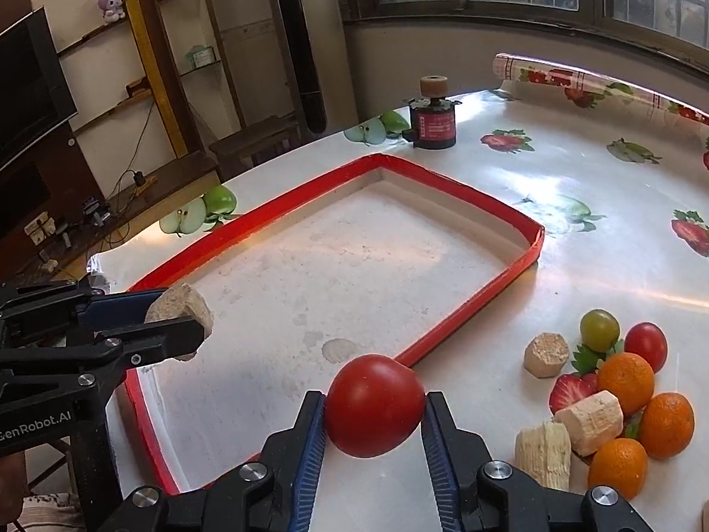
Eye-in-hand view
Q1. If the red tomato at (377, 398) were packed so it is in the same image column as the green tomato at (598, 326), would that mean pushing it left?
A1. no

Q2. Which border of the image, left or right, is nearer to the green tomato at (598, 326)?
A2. right

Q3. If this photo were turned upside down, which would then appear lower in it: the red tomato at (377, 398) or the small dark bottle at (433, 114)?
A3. the small dark bottle

